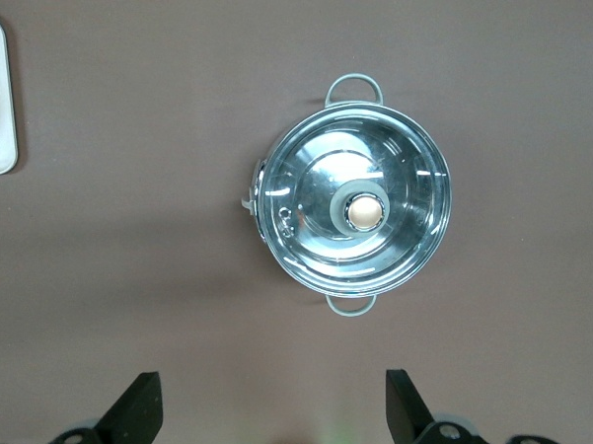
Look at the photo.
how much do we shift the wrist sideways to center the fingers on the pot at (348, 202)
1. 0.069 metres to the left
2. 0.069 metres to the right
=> 2. 0.069 metres to the right
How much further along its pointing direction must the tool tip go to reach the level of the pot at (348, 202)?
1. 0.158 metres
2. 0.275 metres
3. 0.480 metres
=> 2. 0.275 metres
